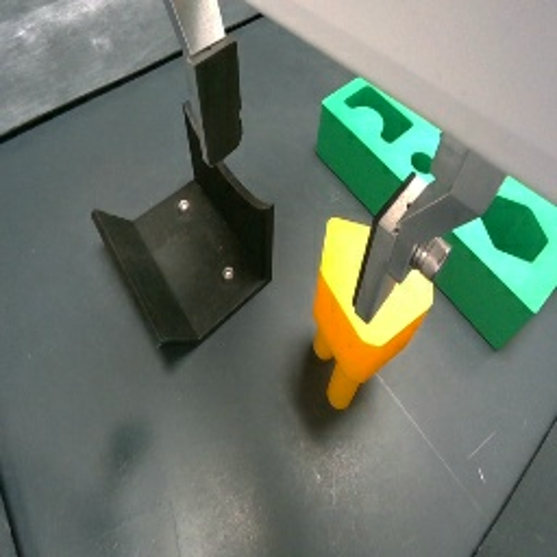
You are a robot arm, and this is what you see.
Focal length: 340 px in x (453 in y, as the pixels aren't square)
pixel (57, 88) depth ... 39cm
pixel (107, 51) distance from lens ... 41cm
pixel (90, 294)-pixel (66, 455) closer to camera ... pixel (66, 455)
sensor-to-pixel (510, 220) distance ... 30cm
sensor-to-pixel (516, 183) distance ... 30cm
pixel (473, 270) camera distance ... 27cm
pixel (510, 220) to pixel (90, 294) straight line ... 37cm
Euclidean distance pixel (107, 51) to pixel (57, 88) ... 7cm
